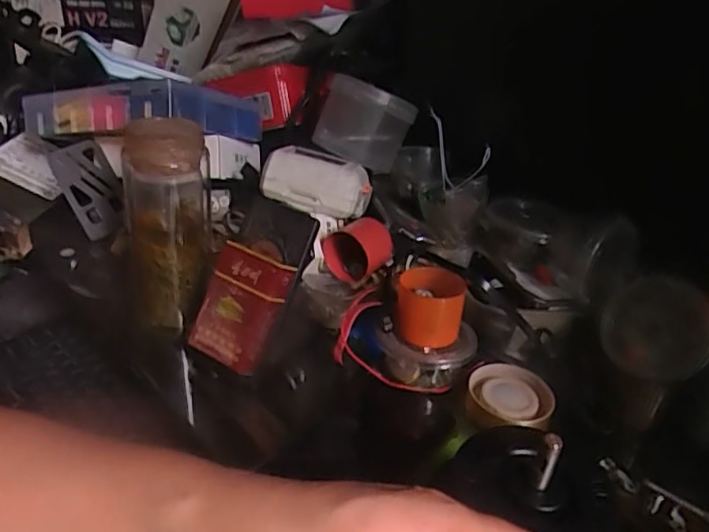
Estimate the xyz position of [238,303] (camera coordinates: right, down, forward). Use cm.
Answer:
(-8.8, 2.8, 44.5)

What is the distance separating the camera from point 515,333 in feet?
1.67

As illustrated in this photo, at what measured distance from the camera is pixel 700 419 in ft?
1.49

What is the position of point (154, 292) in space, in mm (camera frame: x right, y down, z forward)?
(-169, 22, 497)

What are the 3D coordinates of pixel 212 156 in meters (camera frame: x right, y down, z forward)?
(-0.135, -0.104, 0.560)

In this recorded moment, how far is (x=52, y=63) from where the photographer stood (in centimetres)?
68.1

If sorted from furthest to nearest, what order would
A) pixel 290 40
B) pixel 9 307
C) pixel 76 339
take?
pixel 9 307
pixel 76 339
pixel 290 40

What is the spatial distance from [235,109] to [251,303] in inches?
8.47

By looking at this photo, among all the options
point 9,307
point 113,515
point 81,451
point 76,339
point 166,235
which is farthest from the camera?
point 9,307

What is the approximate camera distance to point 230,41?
0.64 metres

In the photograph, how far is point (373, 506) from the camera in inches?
9.23

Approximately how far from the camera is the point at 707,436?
1.486ft

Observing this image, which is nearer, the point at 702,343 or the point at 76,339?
the point at 702,343

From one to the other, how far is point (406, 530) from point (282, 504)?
0.05 metres

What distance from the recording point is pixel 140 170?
43.7 cm

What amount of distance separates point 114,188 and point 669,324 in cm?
48.9

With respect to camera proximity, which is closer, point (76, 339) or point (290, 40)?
point (290, 40)

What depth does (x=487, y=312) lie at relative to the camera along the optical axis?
1.606 feet

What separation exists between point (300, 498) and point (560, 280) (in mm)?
344

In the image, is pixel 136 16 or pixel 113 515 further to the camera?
pixel 136 16

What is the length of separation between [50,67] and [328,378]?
49.2 centimetres

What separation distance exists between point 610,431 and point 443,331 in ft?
0.50

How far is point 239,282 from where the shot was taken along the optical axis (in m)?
0.45
